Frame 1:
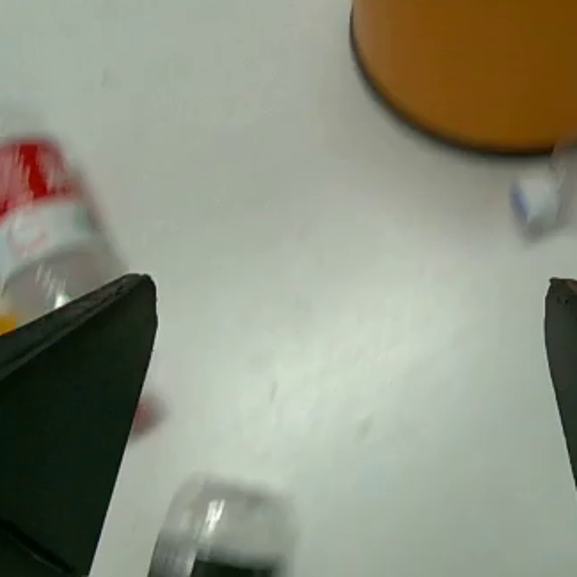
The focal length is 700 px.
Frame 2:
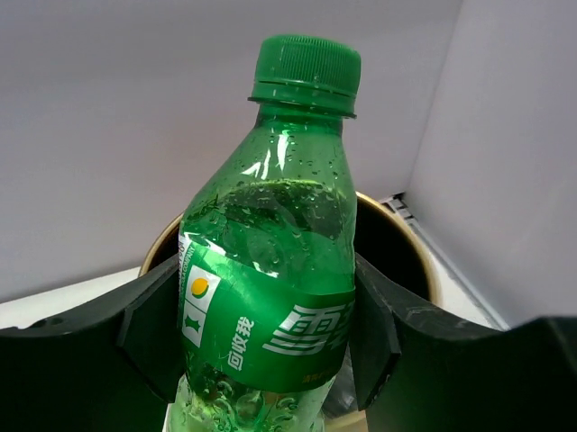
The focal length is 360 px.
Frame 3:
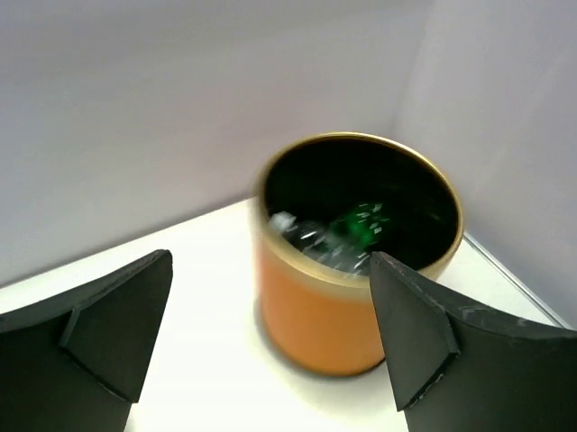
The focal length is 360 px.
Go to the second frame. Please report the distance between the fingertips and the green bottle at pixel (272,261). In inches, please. The gap is 2.1 inches.
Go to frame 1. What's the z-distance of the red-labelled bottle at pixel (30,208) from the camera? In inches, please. 16.7 inches.
